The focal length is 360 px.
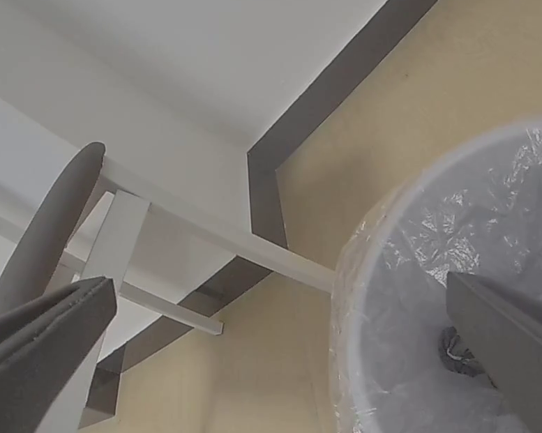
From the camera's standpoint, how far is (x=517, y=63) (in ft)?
1.505

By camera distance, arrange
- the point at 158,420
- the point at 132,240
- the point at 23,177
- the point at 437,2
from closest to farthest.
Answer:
the point at 132,240 → the point at 23,177 → the point at 437,2 → the point at 158,420

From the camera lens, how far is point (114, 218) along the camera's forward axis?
367 millimetres

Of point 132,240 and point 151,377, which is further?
point 151,377

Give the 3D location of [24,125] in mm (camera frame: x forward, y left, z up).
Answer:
(494, 392, 119)

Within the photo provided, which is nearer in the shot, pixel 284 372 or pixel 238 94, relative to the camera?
pixel 284 372

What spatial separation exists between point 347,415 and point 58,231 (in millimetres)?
265

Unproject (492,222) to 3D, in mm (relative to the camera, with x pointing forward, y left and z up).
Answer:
(230, -151, -12)

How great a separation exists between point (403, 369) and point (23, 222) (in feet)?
2.186

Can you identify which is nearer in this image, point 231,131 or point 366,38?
point 366,38

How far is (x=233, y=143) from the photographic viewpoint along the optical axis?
86.3 centimetres

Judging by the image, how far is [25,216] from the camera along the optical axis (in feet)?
2.034

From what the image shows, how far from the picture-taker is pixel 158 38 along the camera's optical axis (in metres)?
0.671

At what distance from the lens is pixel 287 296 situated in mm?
713

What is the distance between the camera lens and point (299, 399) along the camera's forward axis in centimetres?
58.0

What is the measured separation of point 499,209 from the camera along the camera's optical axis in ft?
0.735

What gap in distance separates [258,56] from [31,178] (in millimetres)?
511

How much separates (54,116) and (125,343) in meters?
0.726

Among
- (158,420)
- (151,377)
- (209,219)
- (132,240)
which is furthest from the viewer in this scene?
(151,377)

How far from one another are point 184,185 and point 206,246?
128mm

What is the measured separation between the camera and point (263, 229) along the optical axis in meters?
0.751

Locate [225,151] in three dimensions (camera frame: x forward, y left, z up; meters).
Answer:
(0.824, 0.105, 0.145)

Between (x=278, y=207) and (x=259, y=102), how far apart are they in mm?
246
